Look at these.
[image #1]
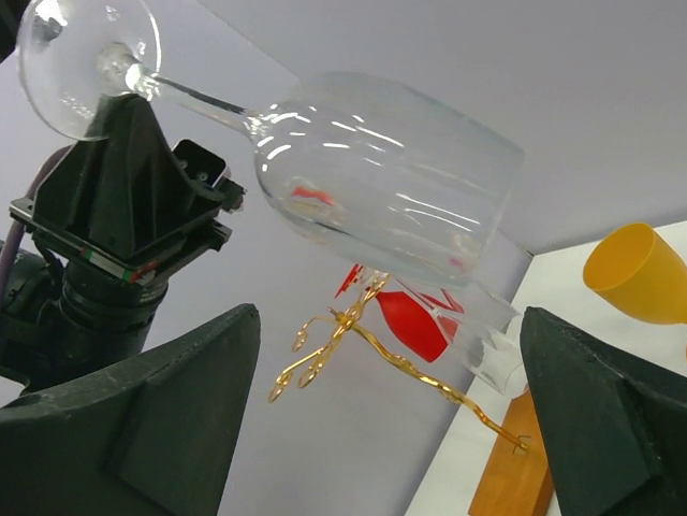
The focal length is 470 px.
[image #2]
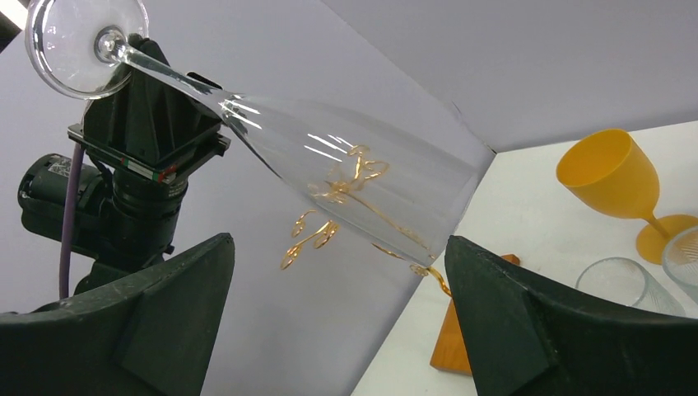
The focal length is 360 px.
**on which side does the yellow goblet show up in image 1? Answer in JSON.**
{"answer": "right"}

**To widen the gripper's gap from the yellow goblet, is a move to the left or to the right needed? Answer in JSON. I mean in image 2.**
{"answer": "left"}

